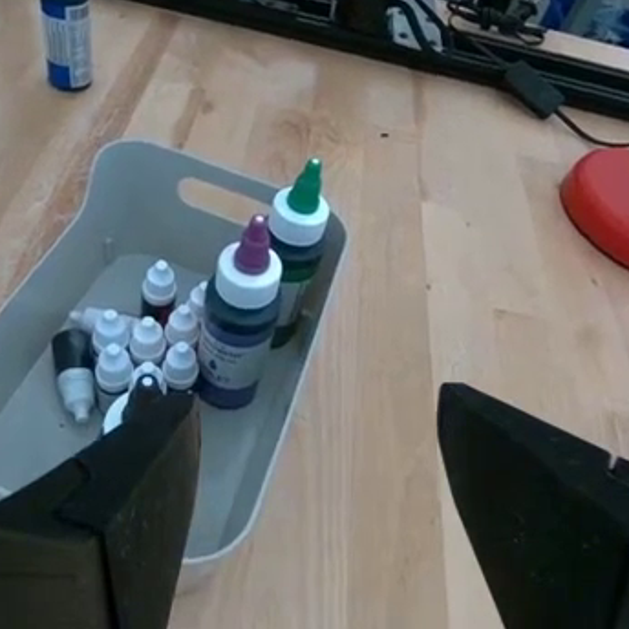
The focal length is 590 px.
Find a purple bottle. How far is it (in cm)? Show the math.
Pixel: (244, 304)
Opposite edges: (205, 306), (276, 317)
Span in the image = sqrt((276 - 205)**2 + (317 - 306)**2) = 72 px
True span ~ 3.2 cm
Depth = focal length * true span / span in the image = 590 * 3.2 / 72 = 26.2 cm
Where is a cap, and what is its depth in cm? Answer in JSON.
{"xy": [181, 368], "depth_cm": 28.0}
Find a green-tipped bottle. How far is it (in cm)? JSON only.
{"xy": [300, 211], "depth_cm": 26.9}
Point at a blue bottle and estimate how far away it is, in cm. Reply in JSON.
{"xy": [68, 28], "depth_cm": 42.6}
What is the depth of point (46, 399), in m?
0.293
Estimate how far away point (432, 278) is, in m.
0.402
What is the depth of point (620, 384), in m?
0.371
